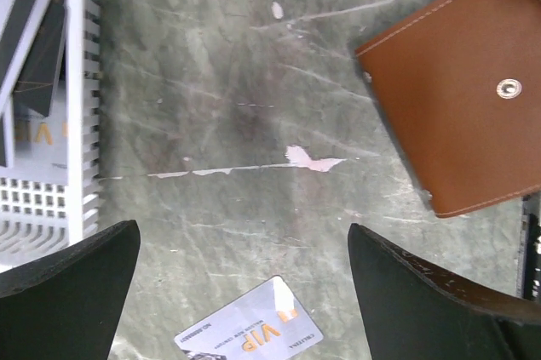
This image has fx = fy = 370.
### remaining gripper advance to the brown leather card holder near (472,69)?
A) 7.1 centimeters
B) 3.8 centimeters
A

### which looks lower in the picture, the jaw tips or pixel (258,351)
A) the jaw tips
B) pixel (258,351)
B

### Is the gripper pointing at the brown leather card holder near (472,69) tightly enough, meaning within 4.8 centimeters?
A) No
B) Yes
A

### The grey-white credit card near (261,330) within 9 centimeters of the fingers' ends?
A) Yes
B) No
B

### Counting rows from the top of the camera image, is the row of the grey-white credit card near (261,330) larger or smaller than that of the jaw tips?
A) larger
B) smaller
A

